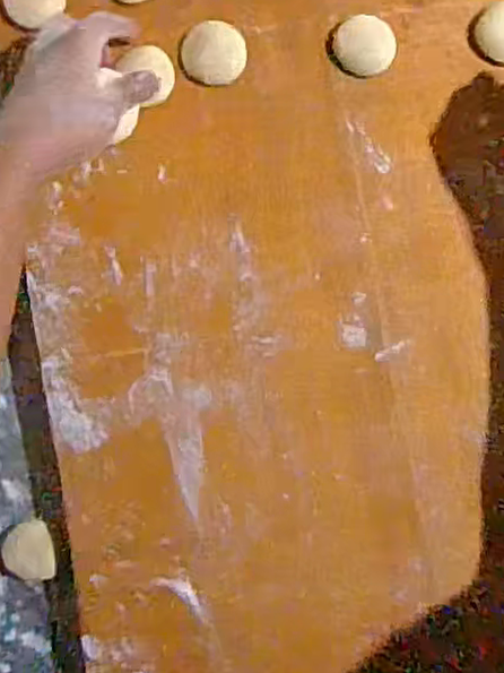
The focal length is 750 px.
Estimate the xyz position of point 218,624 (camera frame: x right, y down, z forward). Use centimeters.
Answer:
(-2.2, 19.0, 50.7)

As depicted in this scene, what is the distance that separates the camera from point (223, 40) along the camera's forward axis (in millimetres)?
533

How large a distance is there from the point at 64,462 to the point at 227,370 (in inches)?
4.97

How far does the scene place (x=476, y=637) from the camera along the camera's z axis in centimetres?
48.8

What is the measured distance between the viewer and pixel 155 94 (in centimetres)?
52.1

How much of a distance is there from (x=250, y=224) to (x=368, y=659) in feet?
0.991

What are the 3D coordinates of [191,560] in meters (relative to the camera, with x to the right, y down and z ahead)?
(-0.040, 0.149, 0.513)

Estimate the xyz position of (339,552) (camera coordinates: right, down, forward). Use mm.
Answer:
(59, 145, 514)

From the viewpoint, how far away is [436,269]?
20.55 inches

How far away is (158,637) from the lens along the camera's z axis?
1.654 feet

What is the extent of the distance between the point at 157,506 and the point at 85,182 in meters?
0.230

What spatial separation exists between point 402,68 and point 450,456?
0.278 metres

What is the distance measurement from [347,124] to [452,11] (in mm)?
114

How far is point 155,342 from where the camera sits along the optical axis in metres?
0.522

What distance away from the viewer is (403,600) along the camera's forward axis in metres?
0.503

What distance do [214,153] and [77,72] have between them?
0.108 metres

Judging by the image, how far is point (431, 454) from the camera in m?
0.513

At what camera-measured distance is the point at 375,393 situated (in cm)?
52.1
